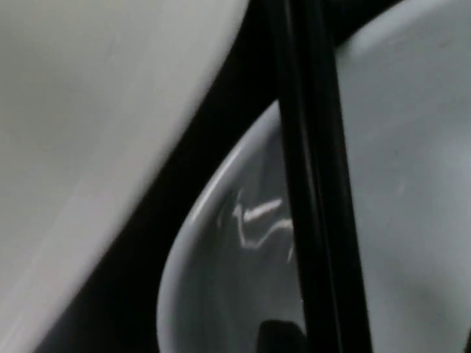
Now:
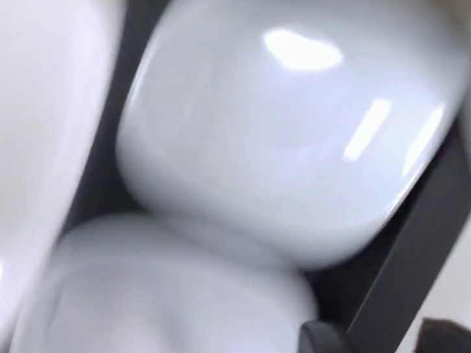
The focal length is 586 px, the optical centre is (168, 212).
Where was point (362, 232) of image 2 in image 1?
out of view
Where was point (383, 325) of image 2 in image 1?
out of view
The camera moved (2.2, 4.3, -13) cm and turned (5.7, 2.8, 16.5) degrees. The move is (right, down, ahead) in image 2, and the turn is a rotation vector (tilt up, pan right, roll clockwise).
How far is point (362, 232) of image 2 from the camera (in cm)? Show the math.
In image 1: out of view, so can't triangulate
Depth by eye ≈ 25.6 cm
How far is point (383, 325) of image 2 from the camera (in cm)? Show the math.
In image 1: out of view, so can't triangulate
Depth by eye ≈ 26.4 cm
